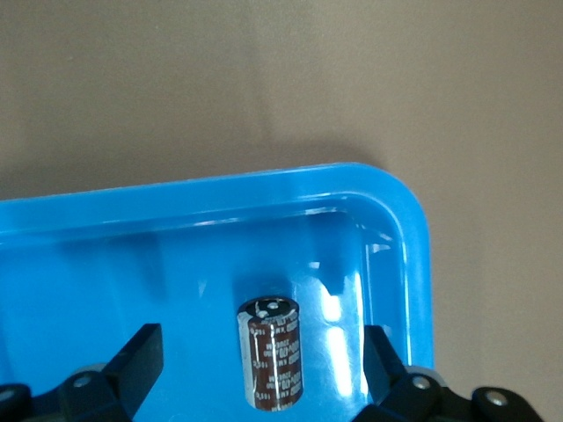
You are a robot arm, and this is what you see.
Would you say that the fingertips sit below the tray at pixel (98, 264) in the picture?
Yes.
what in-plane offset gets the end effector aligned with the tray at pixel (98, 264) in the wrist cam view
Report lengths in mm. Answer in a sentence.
Move 84 mm left and 36 mm up.
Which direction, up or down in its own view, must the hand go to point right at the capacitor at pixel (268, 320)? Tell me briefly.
Up.
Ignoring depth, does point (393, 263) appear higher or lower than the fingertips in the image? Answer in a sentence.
In the image, point (393, 263) appears higher than the fingertips.
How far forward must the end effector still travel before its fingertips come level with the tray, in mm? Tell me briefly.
The tray: 12 mm.
